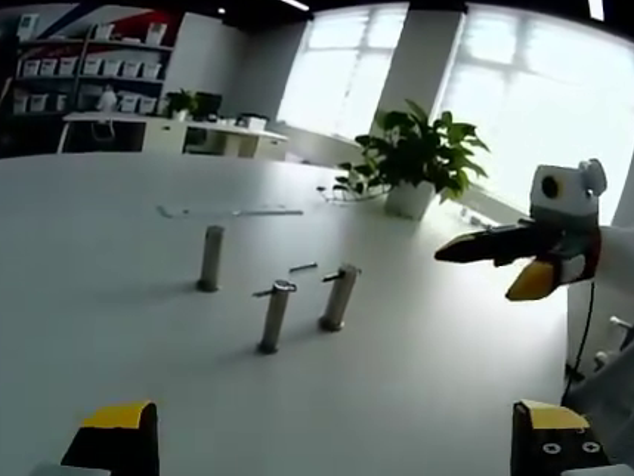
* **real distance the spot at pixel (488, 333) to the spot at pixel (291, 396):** 12.2 inches
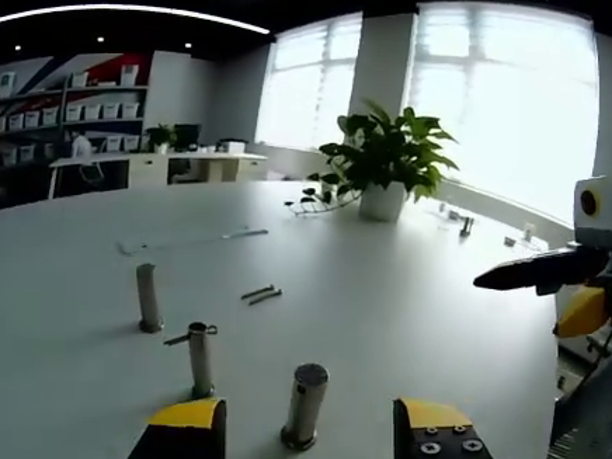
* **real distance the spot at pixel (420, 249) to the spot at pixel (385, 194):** 9.0 inches
